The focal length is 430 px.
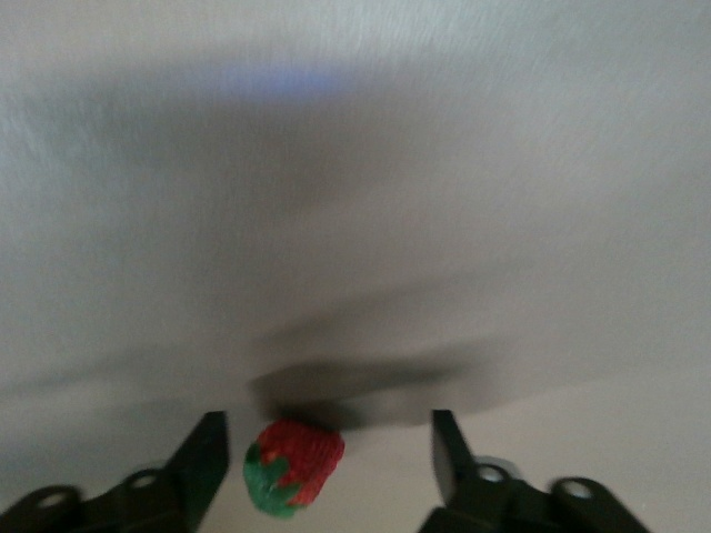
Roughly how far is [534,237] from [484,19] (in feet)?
0.214

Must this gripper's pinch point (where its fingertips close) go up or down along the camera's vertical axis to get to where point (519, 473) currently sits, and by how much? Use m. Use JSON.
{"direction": "down", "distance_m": 0.029}

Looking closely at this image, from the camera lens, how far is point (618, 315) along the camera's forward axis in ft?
0.496

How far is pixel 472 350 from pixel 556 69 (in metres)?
0.094

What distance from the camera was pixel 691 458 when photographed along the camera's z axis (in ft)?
0.603

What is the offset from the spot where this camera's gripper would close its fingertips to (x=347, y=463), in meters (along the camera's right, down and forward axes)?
(0.006, 0.022, 0.016)

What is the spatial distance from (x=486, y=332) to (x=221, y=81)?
0.381 ft

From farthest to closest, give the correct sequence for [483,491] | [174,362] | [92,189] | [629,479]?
[629,479], [174,362], [92,189], [483,491]

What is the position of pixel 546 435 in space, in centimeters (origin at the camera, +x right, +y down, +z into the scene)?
(7.7, 6.9, 17.6)

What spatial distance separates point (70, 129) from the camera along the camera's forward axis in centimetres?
11.8

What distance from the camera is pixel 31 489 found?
17.8cm

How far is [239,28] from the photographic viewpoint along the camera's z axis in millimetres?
108

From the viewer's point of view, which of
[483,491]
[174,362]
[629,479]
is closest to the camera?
[483,491]

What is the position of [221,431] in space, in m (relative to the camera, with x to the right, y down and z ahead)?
(-0.047, 0.056, 0.146)

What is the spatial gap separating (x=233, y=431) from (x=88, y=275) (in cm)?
8.0

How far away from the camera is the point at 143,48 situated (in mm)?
110

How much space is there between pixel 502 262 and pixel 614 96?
5.7 cm

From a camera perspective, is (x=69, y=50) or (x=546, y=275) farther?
(x=546, y=275)

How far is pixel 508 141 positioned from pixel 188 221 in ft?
0.322

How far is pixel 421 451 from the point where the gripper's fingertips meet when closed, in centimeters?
4.2

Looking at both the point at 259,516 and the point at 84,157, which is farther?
the point at 259,516

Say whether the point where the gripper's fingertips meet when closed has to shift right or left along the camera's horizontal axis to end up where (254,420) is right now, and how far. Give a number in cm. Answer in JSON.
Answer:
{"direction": "left", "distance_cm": 2.9}

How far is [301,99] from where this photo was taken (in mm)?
117

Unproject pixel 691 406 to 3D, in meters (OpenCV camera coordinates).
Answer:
(0.134, 0.056, 0.171)

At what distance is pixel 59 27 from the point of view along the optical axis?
0.108m

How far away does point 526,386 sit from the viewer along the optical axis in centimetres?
16.4
